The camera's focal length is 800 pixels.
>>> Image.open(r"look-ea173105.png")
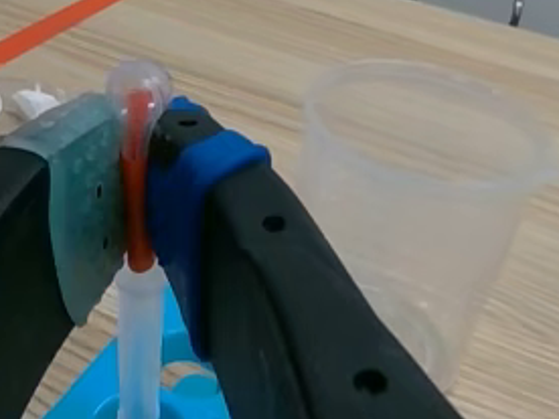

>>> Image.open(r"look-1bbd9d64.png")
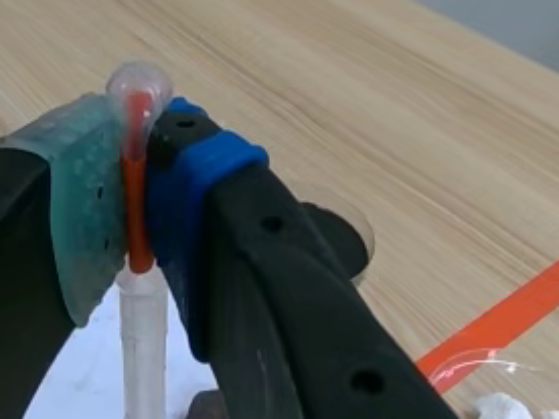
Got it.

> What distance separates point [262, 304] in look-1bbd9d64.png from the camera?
Depth: 8.0 cm.
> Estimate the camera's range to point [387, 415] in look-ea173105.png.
Roughly 6.6 cm from the viewpoint.
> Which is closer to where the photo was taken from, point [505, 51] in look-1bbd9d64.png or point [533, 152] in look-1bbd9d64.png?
I'd say point [533, 152] in look-1bbd9d64.png.
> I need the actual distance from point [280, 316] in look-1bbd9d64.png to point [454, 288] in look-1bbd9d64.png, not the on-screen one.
I get 37.7 cm.
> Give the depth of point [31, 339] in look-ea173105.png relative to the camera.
Looks like 9.9 cm.
